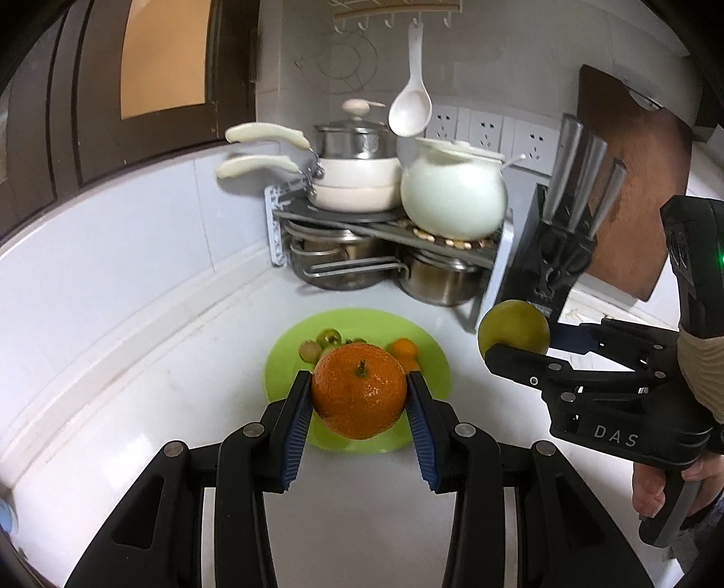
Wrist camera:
| more distant of the orange at (360,391) / the spot at pixel (134,190) | The spot at pixel (134,190). |
| camera range to the spot at pixel (302,149) | 37.4 cm. |
| camera-to-spot at pixel (390,416) distance | 10.1 cm. |
| the spot at pixel (231,375) camera range | 32.2 cm. |
| distance camera to the spot at pixel (211,291) | 42.2 cm. |
| sensor-to-spot at pixel (416,289) distance | 45.2 cm. |
| the spot at pixel (512,307) depth (from camera) | 14.9 cm. |
